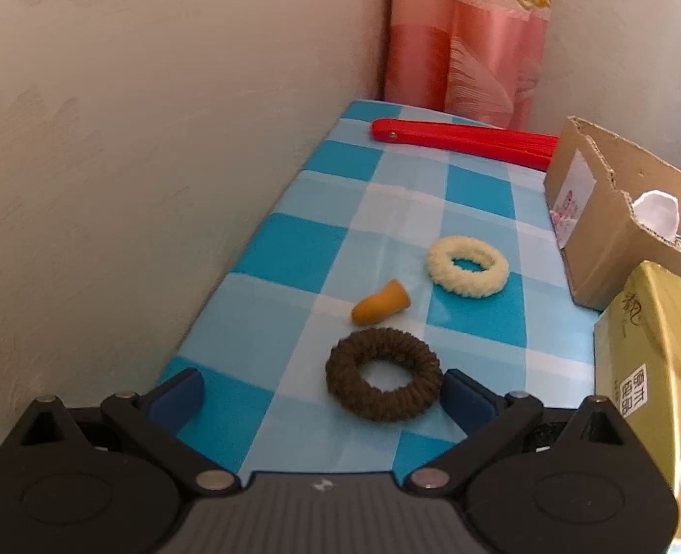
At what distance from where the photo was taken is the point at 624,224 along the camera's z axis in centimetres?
14.4

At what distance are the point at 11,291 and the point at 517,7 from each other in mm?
485

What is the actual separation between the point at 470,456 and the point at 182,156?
14.1 centimetres

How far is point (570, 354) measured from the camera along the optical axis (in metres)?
0.166

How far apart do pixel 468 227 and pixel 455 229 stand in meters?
0.011

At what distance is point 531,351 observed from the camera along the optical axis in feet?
0.550

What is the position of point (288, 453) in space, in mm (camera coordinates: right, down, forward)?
(-20, 69, 131)

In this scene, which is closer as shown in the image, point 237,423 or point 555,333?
point 237,423

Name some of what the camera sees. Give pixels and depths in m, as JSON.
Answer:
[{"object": "red folded fan", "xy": [464, 140], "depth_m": 0.303}, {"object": "cream scrunchie", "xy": [467, 266], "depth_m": 0.204}, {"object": "brown scrunchie", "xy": [383, 374], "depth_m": 0.157}]

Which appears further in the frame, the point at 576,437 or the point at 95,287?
the point at 95,287

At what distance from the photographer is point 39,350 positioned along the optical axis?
0.080 m

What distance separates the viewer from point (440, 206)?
0.246 meters

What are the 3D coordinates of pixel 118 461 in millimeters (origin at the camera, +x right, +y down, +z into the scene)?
(-45, 37, 57)

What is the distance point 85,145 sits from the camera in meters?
0.083

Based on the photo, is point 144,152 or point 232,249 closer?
point 144,152

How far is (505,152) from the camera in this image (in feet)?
0.984

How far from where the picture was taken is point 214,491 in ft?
0.183

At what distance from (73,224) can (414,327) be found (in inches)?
5.92
